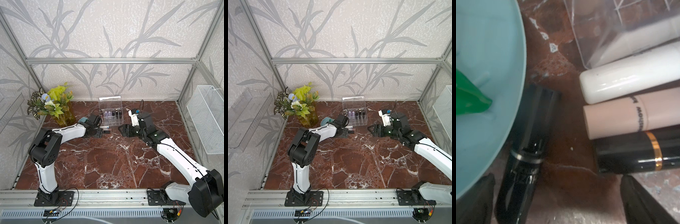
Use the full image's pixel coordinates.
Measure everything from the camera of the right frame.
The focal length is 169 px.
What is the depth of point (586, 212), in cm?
10.5
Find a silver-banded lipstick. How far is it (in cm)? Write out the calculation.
Pixel: (524, 153)
Endpoints: (509, 154), (543, 161)
Size in the image = √((543 − 509)² + (161 − 154)²) = 35 px
True size ≈ 1.9 cm
Distance = focal length × true size ÷ size in the image = 169 × 1.9 ÷ 35 = 9.2 cm
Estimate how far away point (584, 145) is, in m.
0.107
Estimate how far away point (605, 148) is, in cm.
9.0
